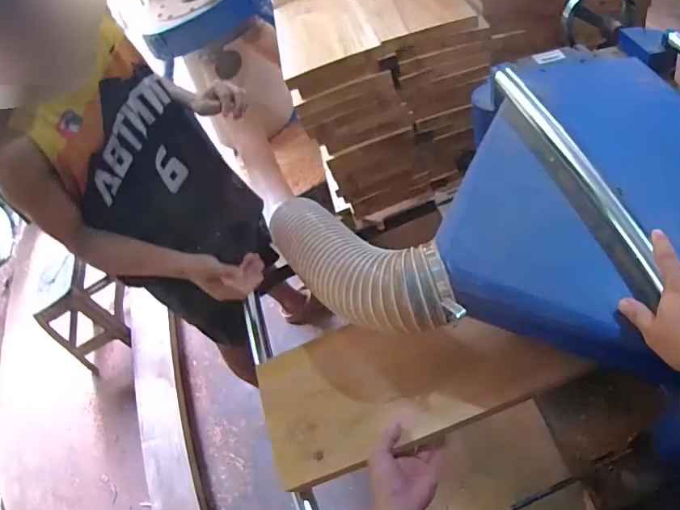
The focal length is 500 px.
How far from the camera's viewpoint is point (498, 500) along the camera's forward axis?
1066 millimetres

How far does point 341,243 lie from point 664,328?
45.6 centimetres

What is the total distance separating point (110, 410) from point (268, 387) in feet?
4.66

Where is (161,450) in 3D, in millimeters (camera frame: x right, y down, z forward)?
(-663, 632, 1577)

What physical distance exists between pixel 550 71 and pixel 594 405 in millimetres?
591

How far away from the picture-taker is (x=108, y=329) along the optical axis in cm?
199.6

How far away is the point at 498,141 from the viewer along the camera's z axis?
67.7cm

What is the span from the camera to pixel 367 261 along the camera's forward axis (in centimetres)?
64.5

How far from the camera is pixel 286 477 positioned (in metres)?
0.68

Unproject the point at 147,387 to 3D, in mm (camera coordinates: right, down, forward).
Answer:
(-747, 446, 1732)

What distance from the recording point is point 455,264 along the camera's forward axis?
587 millimetres

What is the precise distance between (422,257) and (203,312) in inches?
28.00

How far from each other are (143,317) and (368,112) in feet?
4.25

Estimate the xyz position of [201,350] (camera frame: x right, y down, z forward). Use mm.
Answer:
(-557, 345, 1883)

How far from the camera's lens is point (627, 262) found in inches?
19.62

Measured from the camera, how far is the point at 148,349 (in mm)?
1799

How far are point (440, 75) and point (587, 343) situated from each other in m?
0.76

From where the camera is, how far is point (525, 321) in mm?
532
